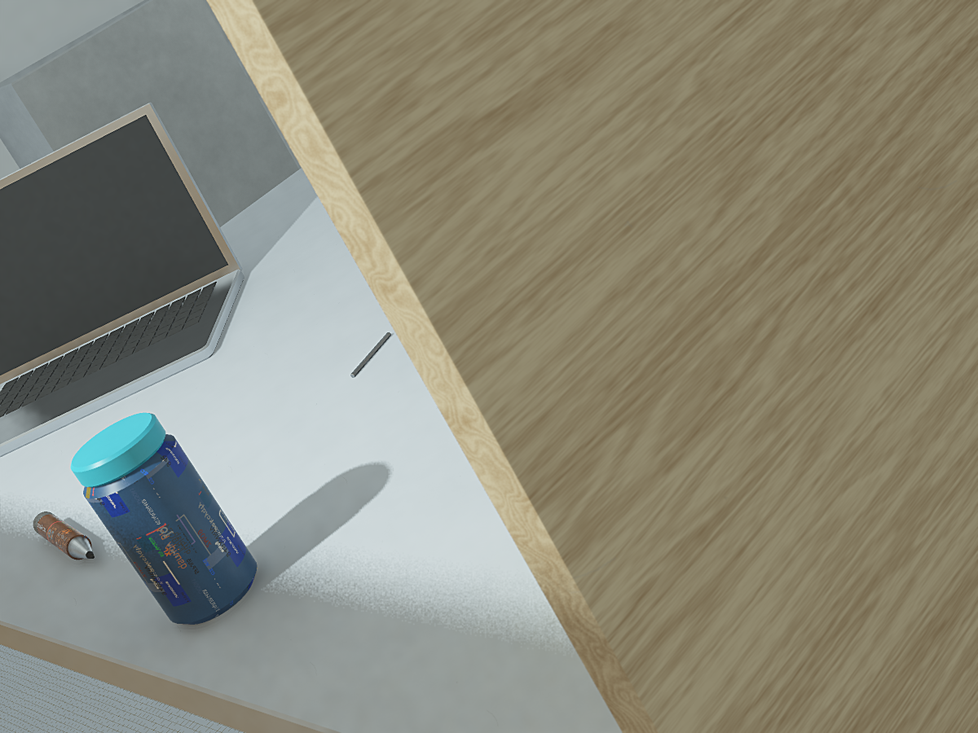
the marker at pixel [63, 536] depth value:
1.11 m
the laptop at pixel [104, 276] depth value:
1.58 m
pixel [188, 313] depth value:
1.51 m
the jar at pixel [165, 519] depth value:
0.89 m
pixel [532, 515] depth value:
0.47 m
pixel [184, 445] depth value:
1.21 m
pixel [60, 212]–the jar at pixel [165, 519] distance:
0.77 m
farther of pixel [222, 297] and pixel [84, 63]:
Pixel [84, 63]
